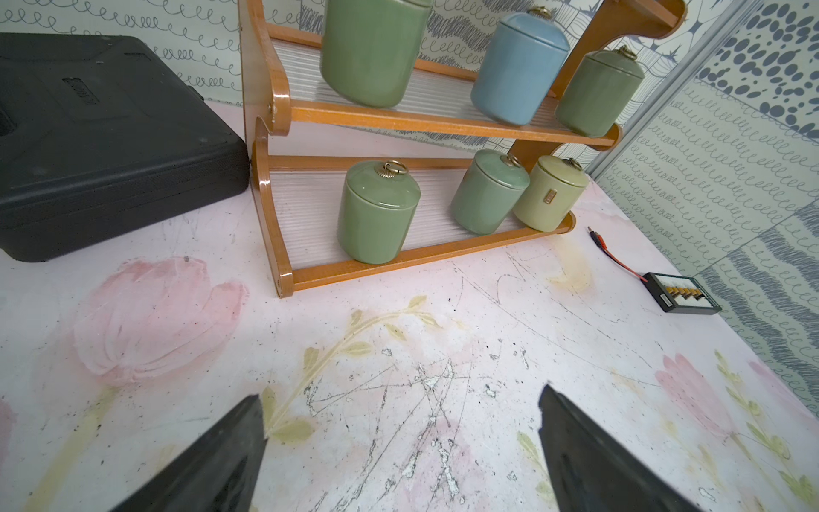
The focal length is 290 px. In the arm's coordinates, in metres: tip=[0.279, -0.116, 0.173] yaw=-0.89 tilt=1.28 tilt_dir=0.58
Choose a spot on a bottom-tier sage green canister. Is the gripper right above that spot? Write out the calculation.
Bottom-tier sage green canister: at (559, 178)
Spot straight below the gripper: (333, 491)
Error right in the image ≈ 0.247 m
Error up in the image ≈ 0.326 m
Image right, in the arm's axes = (cos(yaw), sin(yaw)) = (cos(-0.89), sin(-0.89)) = (0.629, -0.777)
Image up, in the arm's axes = (-sin(yaw), cos(yaw)) = (0.777, 0.629)
Move = error right × image right + error up × image up = 0.247 × (0.629, -0.777) + 0.326 × (0.777, 0.629) = (0.409, 0.013) m
Goal = tip + move = (0.279, -0.116) + (0.409, 0.013) = (0.688, -0.103) m
Distance to move = √(0.409² + 0.013²) = 0.409 m
Lined up (within 0.02 m)? 0.409 ≥ 0.02, so no
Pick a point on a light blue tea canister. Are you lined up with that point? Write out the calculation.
Light blue tea canister: at (527, 52)
Spot straight below the gripper: (333, 491)
Error right in the image ≈ 0.098 m
Error up in the image ≈ 0.276 m
Image right, in the arm's axes = (cos(yaw), sin(yaw)) = (cos(-0.89), sin(-0.89)) = (0.629, -0.777)
Image up, in the arm's axes = (-sin(yaw), cos(yaw)) = (0.777, 0.629)
Move = error right × image right + error up × image up = 0.098 × (0.629, -0.777) + 0.276 × (0.777, 0.629) = (0.276, 0.097) m
Goal = tip + move = (0.279, -0.116) + (0.276, 0.097) = (0.555, -0.019) m
Distance to move = √(0.276² + 0.097²) = 0.293 m
Lined up (within 0.02 m)? 0.293 ≥ 0.02, so no
